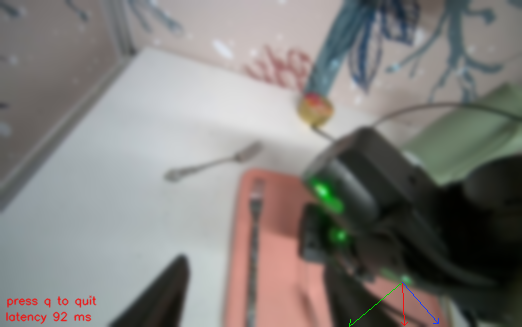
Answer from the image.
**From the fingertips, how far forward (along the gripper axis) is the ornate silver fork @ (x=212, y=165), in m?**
Approximately 0.265 m

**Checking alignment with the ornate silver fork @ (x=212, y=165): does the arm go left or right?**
Left

